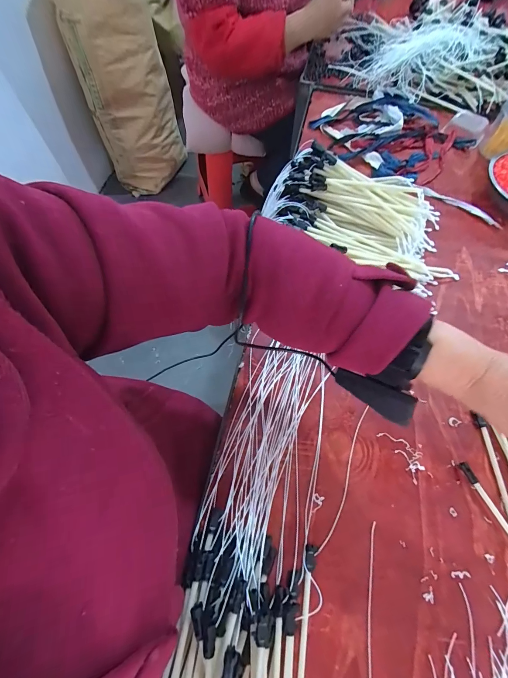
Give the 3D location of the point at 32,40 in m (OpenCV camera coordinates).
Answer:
(-0.750, -1.013, 1.073)

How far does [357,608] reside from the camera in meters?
0.298

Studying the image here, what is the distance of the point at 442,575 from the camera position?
310mm

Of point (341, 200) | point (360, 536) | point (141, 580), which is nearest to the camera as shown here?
point (141, 580)

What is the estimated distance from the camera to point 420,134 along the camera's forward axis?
2.038ft

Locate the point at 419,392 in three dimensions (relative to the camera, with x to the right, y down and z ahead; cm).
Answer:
(22.2, 7.2, 39.4)

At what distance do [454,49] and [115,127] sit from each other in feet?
3.850

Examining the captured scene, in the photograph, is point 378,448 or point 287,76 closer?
point 378,448

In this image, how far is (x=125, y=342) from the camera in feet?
0.756

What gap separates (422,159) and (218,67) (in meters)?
0.546

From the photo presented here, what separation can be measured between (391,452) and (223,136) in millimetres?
1036

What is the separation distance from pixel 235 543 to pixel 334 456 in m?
0.145

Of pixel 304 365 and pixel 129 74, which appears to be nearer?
pixel 304 365

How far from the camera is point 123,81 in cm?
113.9

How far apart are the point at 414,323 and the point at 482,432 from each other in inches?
10.66

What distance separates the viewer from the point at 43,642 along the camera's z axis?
0.135 m

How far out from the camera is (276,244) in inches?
9.61

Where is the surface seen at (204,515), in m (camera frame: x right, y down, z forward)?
(-0.053, 0.193, 0.331)

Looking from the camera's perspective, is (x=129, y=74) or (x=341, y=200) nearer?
(x=341, y=200)

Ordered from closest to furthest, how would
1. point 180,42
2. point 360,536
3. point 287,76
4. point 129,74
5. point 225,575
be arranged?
point 225,575 → point 360,536 → point 287,76 → point 129,74 → point 180,42

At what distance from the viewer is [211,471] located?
1.177 feet

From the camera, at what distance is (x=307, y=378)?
15.95 inches

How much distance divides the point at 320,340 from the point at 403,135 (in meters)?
0.610
